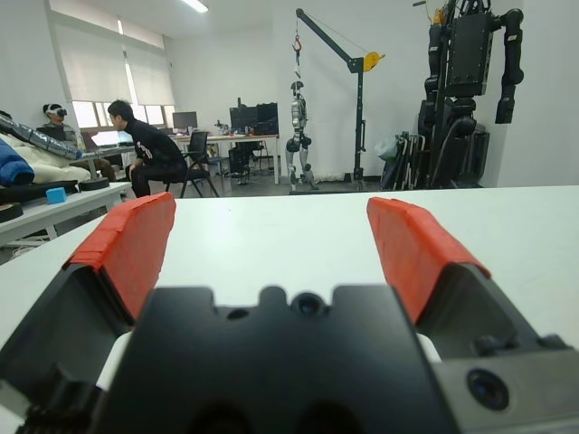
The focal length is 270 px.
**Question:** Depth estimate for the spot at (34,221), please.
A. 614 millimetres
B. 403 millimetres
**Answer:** A

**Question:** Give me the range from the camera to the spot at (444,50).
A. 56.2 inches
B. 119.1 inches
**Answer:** A

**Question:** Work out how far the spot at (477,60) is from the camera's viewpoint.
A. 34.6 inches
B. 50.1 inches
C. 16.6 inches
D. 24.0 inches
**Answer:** B

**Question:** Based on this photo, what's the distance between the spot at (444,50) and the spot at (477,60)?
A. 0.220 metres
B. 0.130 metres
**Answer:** A

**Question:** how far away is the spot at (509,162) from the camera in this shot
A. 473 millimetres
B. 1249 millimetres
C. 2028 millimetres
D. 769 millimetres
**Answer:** C

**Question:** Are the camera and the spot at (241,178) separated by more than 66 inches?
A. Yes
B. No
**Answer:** A

